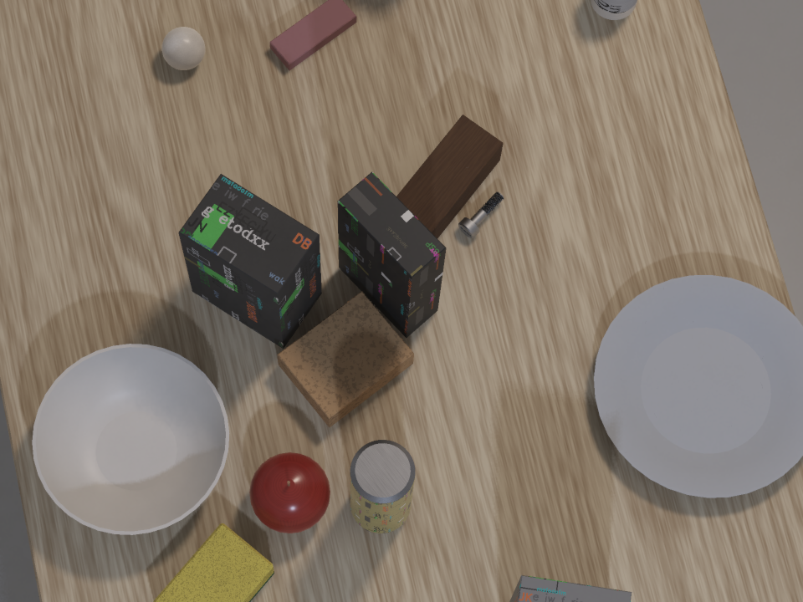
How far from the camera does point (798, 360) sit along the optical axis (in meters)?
1.86

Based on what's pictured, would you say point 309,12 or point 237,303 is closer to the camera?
point 237,303

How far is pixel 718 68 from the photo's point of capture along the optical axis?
1963 mm

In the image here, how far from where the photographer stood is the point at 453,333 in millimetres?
1880

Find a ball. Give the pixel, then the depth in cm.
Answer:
(183, 48), 191.5 cm

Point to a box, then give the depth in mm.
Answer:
(252, 260), 1725 mm

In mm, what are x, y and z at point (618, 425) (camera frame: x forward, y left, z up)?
(1840, -190, -109)

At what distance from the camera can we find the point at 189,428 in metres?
1.84

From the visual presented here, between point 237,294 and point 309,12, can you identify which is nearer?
point 237,294

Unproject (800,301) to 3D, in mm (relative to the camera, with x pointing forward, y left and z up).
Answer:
(2726, -518, -1)

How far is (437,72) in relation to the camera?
6.414 ft

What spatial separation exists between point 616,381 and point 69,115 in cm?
55.6

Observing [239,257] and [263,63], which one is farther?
[263,63]

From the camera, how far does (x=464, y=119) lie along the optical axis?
1893mm

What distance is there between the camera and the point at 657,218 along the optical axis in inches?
75.47

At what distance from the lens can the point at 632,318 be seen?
73.58 inches

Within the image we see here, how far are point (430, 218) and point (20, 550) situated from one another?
0.97m

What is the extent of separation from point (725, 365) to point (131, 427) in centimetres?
52.8

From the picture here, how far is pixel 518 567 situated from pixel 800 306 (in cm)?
102.1
